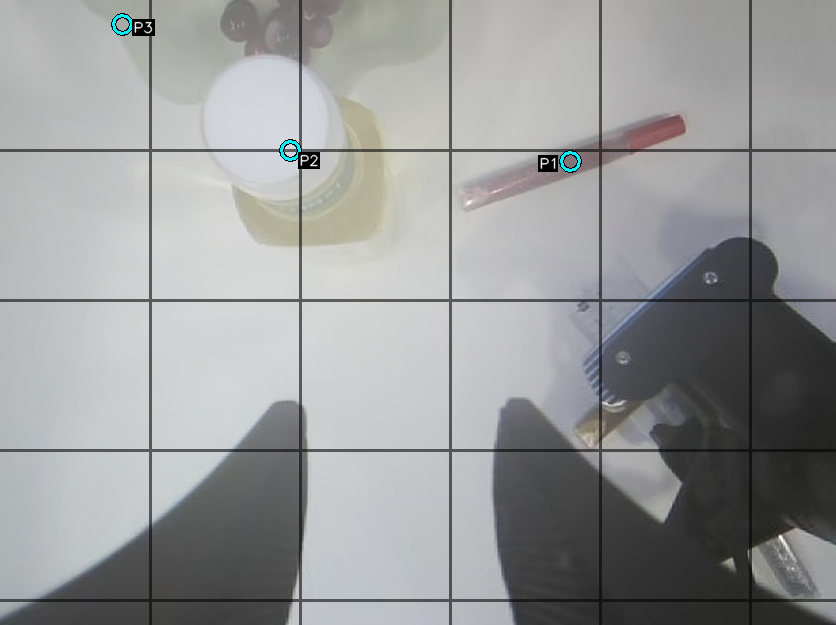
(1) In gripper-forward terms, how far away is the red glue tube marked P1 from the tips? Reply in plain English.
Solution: The red glue tube marked P1 lies ahead of the gripper tips, along the gripper axis, by 28.4cm.
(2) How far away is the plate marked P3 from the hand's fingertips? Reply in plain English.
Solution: Straight-line range from the fingertips to the plate marked P3: 31.7cm.
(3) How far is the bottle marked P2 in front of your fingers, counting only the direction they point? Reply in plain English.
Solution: The bottle marked P2 lies ahead of the gripper tips, along the gripper axis, by 9.5cm.
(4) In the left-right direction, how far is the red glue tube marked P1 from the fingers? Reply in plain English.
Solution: Measured left/right from the fingertips, the red glue tube marked P1 sits 9.8cm right.
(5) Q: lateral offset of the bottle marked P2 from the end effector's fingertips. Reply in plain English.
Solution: The side-to-side move that centers the gripper on the bottle marked P2 is 3.1cm left.
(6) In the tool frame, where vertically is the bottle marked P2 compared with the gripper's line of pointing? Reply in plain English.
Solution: For the arm to point straight at the bottle marked P2, its up/down shift in the gripper's own frame is 3.3cm up.
